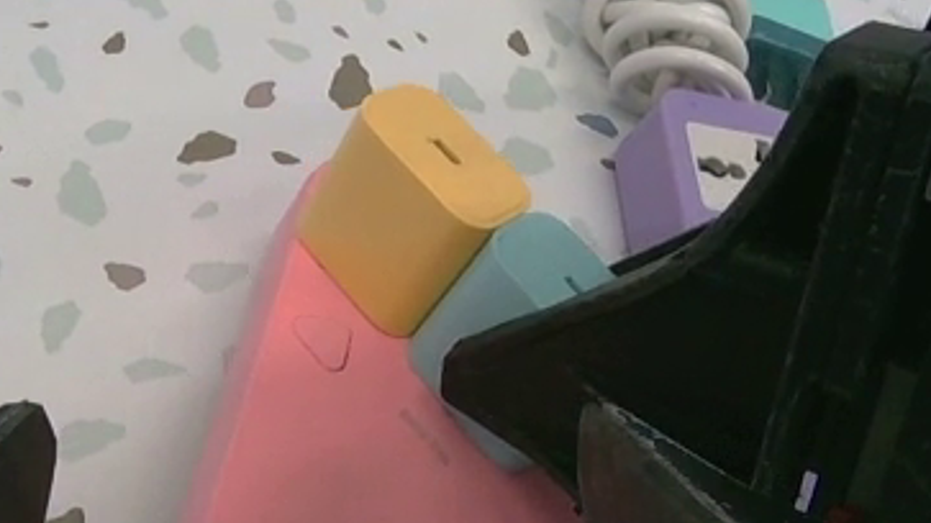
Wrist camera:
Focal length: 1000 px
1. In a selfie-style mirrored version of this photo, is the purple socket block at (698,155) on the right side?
no
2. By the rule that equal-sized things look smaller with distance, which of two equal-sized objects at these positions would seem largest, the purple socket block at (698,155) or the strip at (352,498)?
the strip
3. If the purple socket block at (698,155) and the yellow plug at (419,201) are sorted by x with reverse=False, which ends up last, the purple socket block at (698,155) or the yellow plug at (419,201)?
the purple socket block
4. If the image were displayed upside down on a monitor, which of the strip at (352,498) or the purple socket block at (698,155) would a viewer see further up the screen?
the strip
